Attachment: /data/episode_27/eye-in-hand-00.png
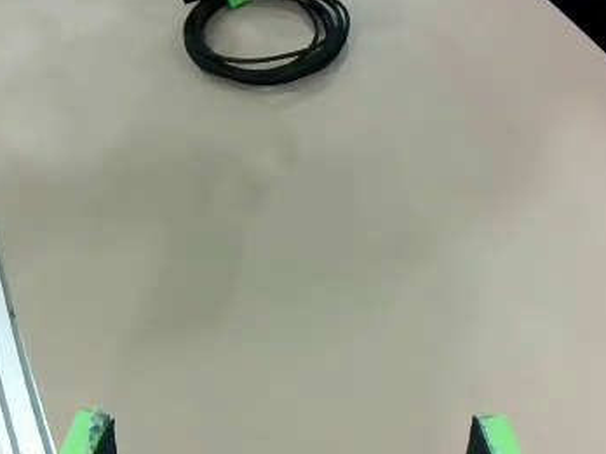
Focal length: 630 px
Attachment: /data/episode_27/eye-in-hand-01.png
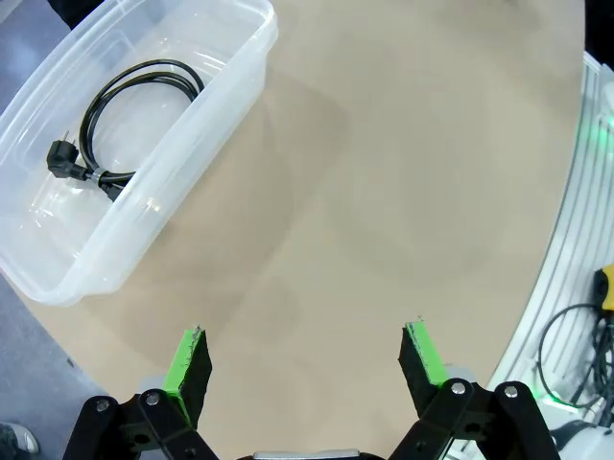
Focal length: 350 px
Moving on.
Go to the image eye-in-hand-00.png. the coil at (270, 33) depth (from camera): 59 cm
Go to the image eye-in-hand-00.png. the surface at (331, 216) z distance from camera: 47 cm
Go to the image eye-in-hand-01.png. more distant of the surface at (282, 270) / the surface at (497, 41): the surface at (497, 41)
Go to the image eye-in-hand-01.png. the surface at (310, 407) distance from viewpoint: 30 cm
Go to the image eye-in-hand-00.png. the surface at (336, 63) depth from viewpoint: 57 cm
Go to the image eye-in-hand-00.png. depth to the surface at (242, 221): 47 cm
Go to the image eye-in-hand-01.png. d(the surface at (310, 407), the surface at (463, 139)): 34 cm
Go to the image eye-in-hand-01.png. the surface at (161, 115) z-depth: 36 cm
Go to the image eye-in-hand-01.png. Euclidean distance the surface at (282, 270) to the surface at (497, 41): 46 cm
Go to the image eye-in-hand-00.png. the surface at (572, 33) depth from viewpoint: 61 cm
